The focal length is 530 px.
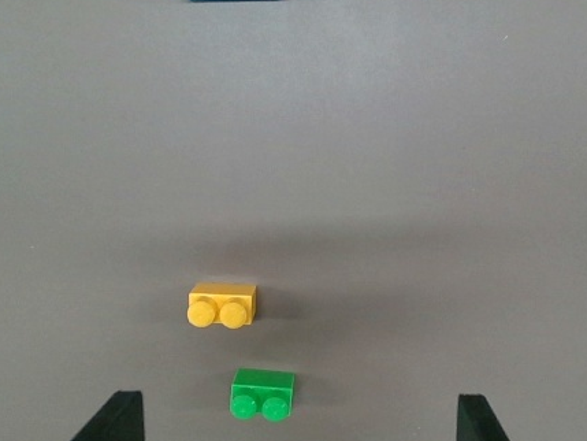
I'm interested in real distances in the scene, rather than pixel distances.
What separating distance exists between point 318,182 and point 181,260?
167 millimetres

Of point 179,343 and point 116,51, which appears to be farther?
point 179,343

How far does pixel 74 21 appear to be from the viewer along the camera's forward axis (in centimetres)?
53.3

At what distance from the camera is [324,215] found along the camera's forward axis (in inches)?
21.92

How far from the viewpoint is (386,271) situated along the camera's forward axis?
1.854 feet

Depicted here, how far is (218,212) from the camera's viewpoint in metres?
0.562

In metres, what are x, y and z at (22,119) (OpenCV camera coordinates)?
(-0.272, -0.102, 0.553)

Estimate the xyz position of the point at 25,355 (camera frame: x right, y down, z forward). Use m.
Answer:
(-0.289, 0.145, 0.601)

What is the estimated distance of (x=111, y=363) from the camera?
598 millimetres

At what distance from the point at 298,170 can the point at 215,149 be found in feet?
0.288

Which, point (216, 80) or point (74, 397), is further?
point (74, 397)

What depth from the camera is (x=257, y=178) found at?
0.553 m

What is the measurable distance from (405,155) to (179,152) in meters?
0.232

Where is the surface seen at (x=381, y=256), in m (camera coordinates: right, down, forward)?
(0.094, 0.038, 0.562)

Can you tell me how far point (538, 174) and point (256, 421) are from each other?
409mm

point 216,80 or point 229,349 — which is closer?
point 216,80

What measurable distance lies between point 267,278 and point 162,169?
0.518 ft

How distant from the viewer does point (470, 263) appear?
559 millimetres

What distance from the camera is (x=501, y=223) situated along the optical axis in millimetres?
550

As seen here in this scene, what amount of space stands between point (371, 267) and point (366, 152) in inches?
4.83

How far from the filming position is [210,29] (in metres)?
0.528
